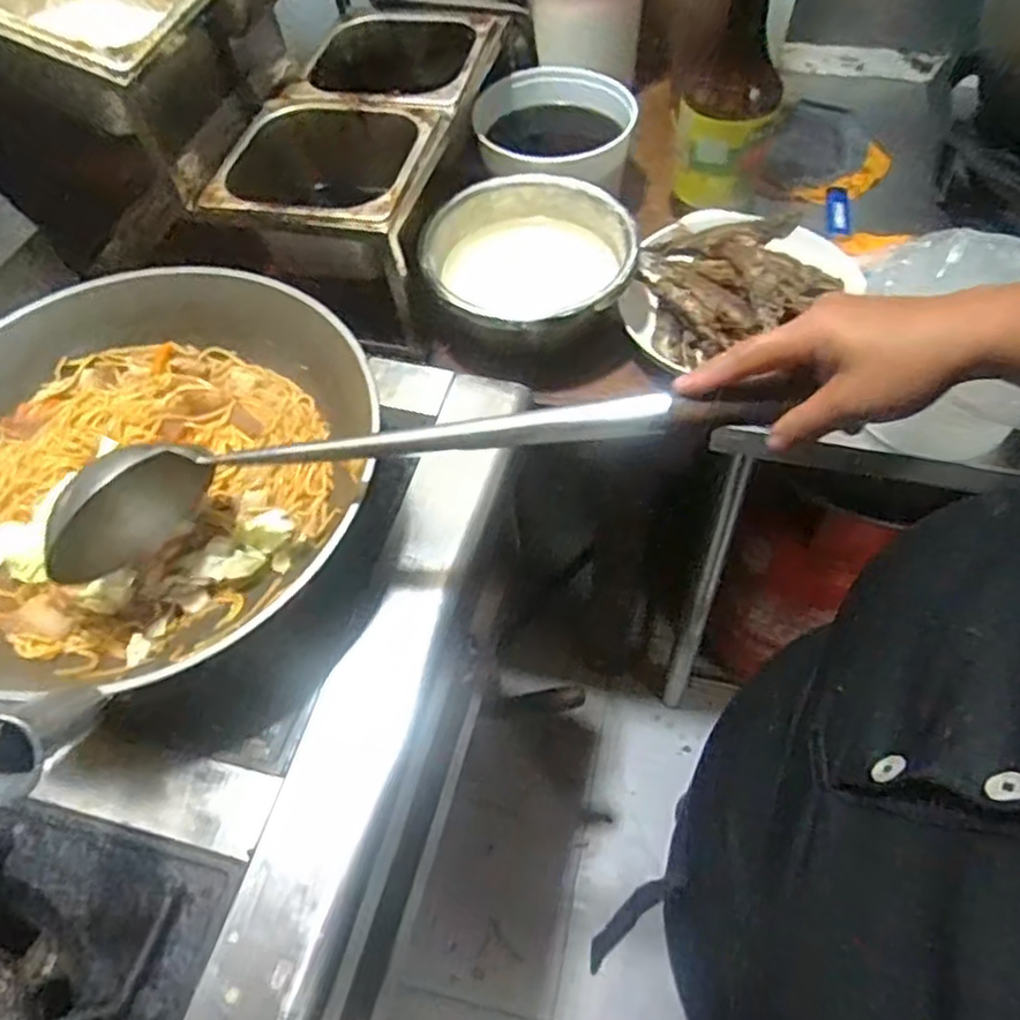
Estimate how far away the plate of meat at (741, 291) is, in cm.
69.0
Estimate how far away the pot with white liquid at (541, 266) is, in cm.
70.5
